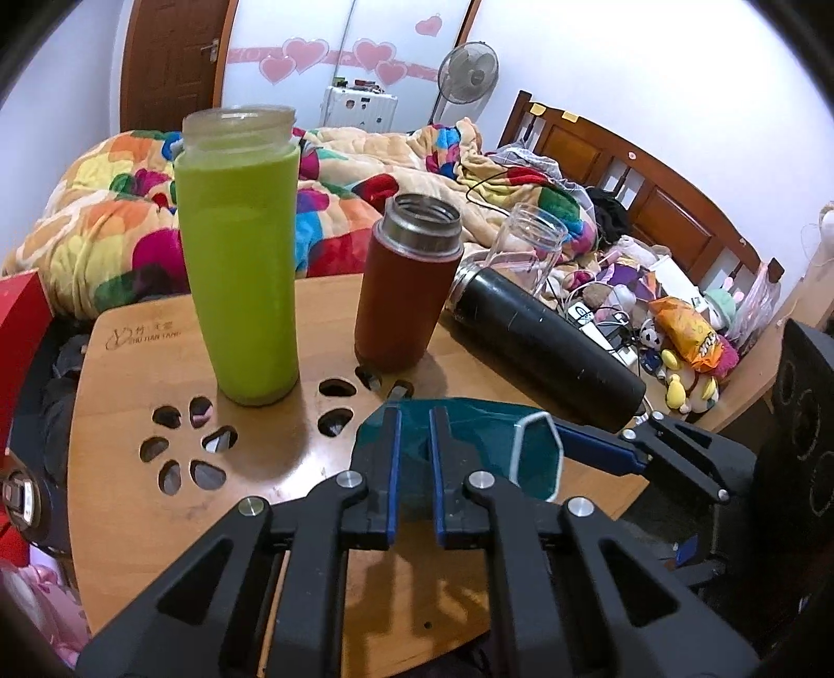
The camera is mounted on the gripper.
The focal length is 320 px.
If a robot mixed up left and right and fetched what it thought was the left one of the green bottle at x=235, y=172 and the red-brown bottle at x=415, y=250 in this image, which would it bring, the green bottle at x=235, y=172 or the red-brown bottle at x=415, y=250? the red-brown bottle
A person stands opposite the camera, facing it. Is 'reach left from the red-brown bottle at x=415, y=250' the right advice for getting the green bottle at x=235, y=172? no
